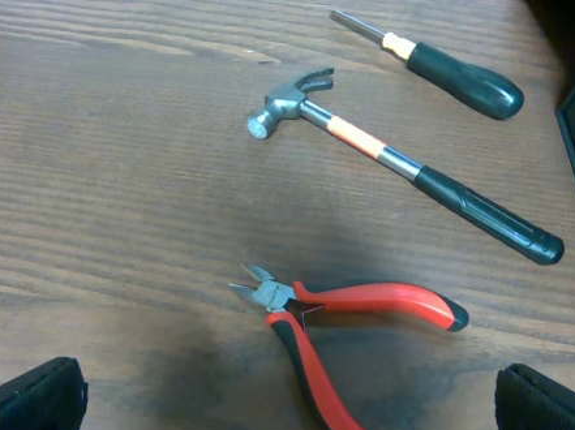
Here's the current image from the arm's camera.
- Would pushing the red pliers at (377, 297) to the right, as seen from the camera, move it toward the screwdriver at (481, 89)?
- Yes
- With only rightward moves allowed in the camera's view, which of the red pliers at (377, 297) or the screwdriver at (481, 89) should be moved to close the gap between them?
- The red pliers
